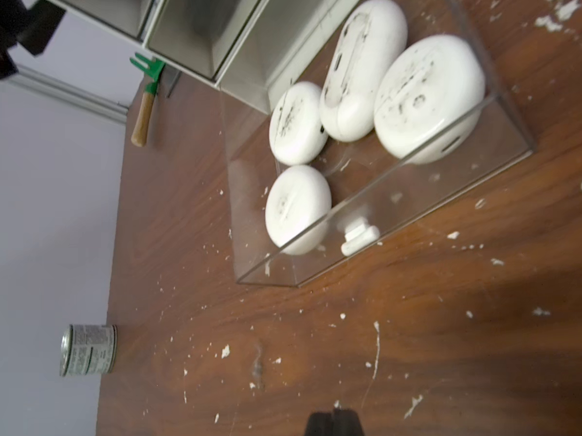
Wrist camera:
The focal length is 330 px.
Find the real distance, not the image one, between the small white handle located at column 360, row 238 and the spot at column 215, row 317. I need it in inches.
7.5 inches.
Could you work out the distance between the spot at column 398, row 123 and the spot at column 97, row 218? I need it in inches.
29.6 inches.
Is the spot at column 464, row 49 located more distant from the camera compared to the small white handle located at column 360, row 238?
No.
Please determine how far apart the spot at column 29, row 10 and the spot at column 131, row 381 are. I need it in inches.
16.9 inches.
the depth at the spot at column 97, row 218? I need it in inches.
29.2 inches.
Could you estimate how far the spot at column 29, row 10 is from the camera? I need it in inches.
9.7 inches.
Which has more distance from the camera: the spot at column 131, row 381 or the spot at column 262, row 385?
The spot at column 131, row 381.
